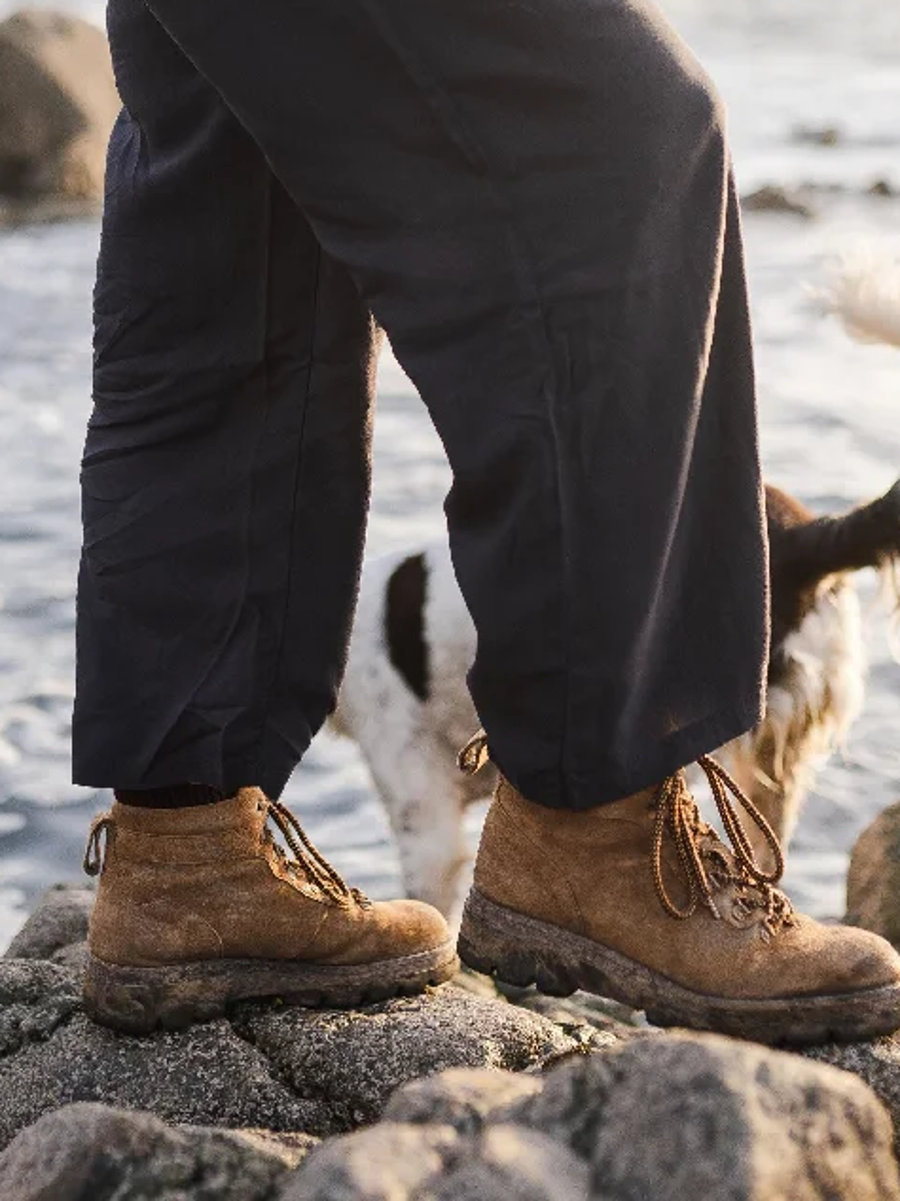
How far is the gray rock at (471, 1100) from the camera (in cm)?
158.8
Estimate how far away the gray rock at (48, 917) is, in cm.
314.4
